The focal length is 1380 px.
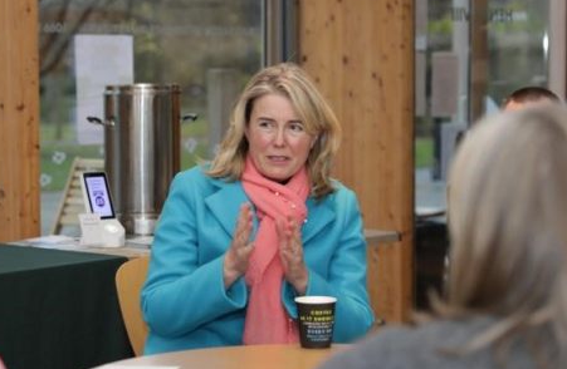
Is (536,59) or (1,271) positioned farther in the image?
(536,59)

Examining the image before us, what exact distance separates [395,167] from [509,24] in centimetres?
163

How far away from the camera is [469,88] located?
766cm

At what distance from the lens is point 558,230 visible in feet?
4.75

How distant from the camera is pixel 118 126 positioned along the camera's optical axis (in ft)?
18.2

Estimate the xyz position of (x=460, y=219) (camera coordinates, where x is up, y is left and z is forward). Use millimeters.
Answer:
(-38, -193, 1515)

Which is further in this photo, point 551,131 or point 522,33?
point 522,33

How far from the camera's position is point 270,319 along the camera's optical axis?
3454 millimetres

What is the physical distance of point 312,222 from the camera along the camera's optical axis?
11.8ft

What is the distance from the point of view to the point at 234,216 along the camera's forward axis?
355cm

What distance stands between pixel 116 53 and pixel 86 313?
2456mm

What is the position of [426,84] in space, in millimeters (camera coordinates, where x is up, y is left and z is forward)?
(534, -765, 7430)

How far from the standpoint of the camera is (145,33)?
6.65m

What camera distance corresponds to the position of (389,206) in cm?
688

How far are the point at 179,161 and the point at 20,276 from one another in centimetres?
169

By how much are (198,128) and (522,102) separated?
295 centimetres

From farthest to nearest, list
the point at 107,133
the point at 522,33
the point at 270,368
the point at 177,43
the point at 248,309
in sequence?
the point at 522,33 > the point at 177,43 > the point at 107,133 > the point at 248,309 > the point at 270,368

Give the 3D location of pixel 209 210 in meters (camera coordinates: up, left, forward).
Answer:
(-0.07, 0.19, 3.56)

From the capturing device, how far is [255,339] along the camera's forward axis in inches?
136

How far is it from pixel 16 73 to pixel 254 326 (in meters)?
2.57

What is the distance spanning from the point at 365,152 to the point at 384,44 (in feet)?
1.79

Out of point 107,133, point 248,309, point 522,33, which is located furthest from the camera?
point 522,33

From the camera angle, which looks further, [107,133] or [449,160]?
[449,160]
